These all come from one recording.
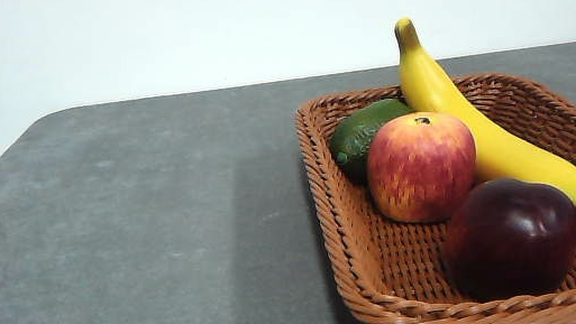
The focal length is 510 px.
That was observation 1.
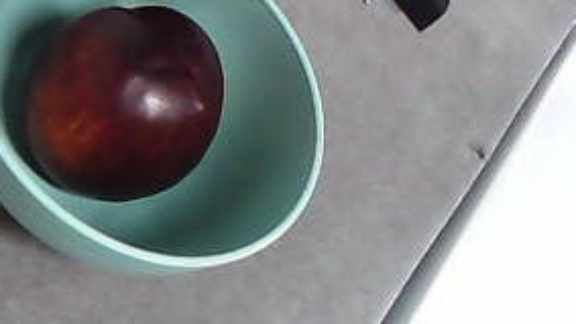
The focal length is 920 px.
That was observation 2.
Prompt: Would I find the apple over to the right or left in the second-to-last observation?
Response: right

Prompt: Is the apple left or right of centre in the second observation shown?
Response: left

